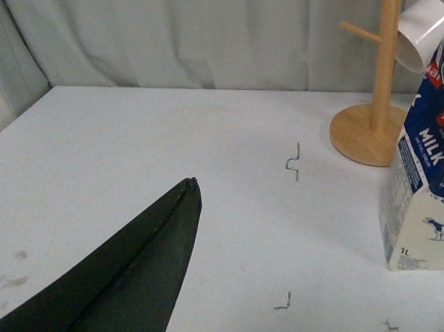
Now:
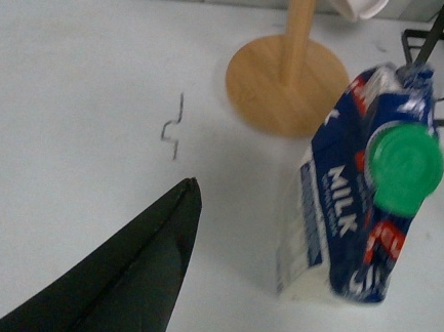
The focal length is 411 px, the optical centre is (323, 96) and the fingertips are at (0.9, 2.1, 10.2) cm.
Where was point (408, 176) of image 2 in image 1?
out of view
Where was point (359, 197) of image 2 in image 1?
[443, 141]
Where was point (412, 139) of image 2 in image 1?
out of view
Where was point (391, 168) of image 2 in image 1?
out of view
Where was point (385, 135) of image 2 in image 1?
out of view
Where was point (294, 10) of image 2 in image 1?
[380, 63]
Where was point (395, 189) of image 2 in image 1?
out of view
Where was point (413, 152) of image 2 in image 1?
out of view
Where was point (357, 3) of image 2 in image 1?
[425, 54]
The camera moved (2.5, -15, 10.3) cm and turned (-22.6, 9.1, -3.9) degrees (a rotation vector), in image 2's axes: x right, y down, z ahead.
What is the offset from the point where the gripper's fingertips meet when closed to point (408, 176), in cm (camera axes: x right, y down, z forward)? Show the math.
Same point in image 1: out of view, so can't triangulate
Depth ≈ 15.9 cm
Right of the camera = (x - centre x) × depth / focal length = (408 - 323) × 15.9 / 411 = 3.3 cm
Down from the camera = (y - centre y) × depth / focal length = (176 - 96) × 15.9 / 411 = 3.1 cm
From the fingertips = (right, down, depth) - fingertips = (3.3, 3.1, 15.9) - (0.9, 2.1, 10.2) = (2.4, 1.0, 5.7) cm
Would the fingertips close on that exact spot? no
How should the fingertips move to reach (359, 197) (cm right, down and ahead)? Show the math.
Same point in image 1: (443, 141)
Lens distortion: small
With the camera's turn undone = (443, 141) rotated by (22.6, -9.1, 3.9) degrees = (379, -18)
Parallax in y = -18 - 197 = -215 px
Pixels from centre = -18 - 96 = -114 px
Depth = (focal length × move down - pixels from centre × move ahead) / parallax = (411 × (-15) - (-114) × 10.3) / (-215) = (-6165 - (-1174.2)) / (-215) = -4990.8 / (-215) = 23.2 cm
Right of the camera = (x - centre x) × depth / focal length = (359 - 323) × 23.2 / 411 = 2.0 cm
Down from the camera = (y - centre y) × depth / focal length = (197 - 96) × 23.2 / 411 = 5.7 cm
From the fingertips = (right, down, depth) - fingertips = (2.0, 5.7, 23.2) - (0.9, 2.1, 10.2) = (1.1, 3.6, 13.0) cm
Would the fingertips close on that exact spot? no
